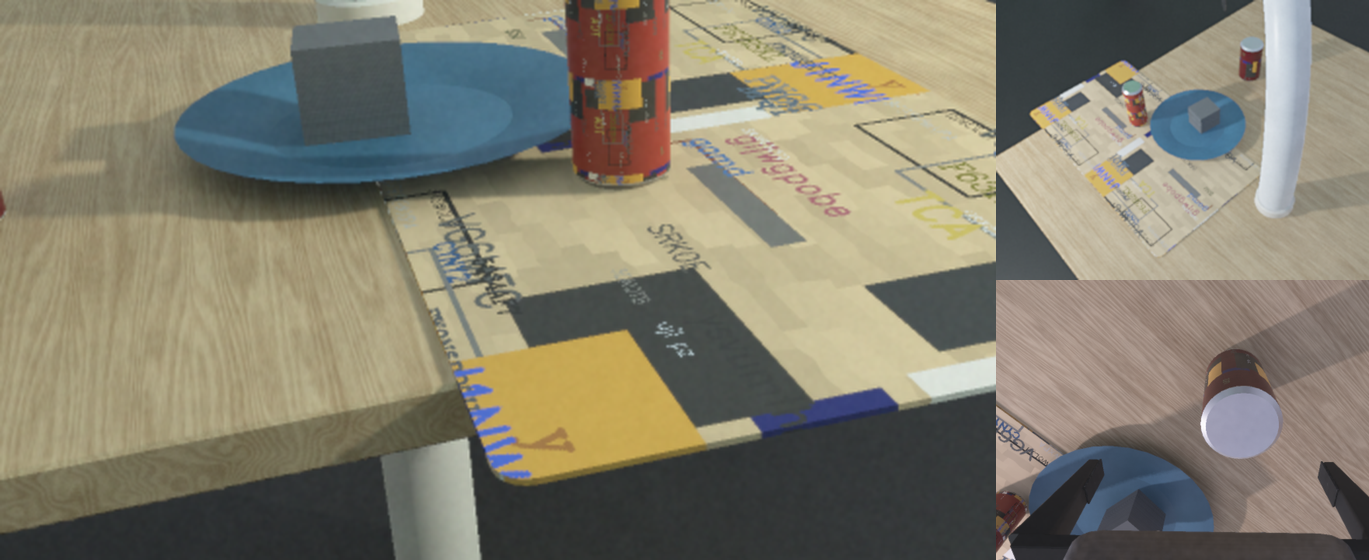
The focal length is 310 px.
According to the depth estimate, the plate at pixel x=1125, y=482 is 42.5 cm from the camera.
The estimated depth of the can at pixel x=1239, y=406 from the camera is 23.2 cm.
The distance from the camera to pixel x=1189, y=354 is 34.2 cm.
